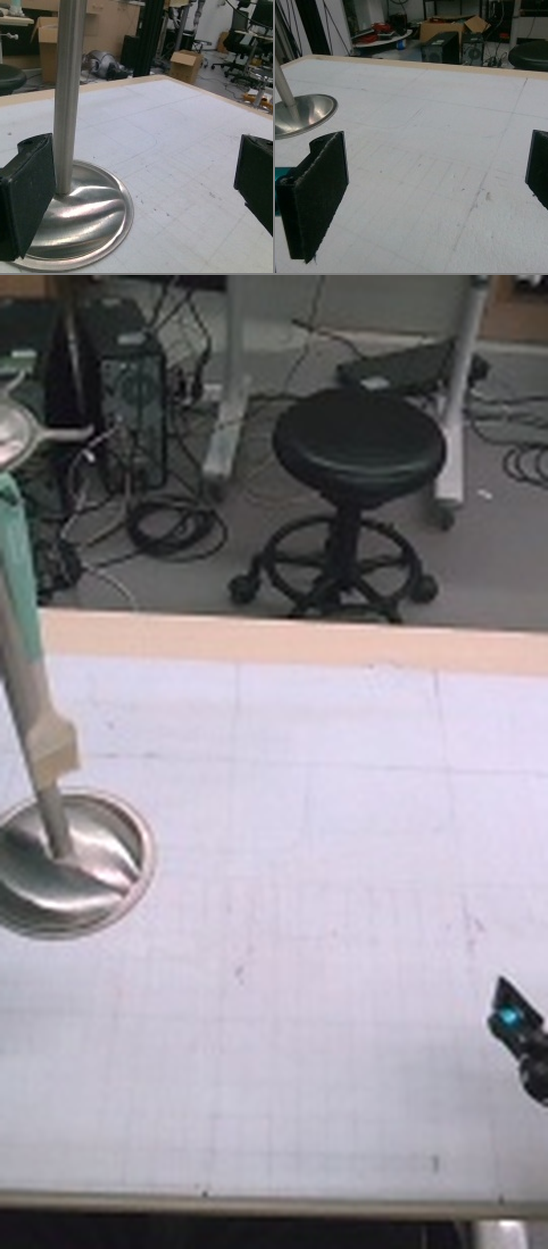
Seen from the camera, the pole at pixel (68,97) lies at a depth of 0.19 m.
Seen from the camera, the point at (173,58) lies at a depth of 3.02 m.
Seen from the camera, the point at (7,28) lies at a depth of 2.19 m.
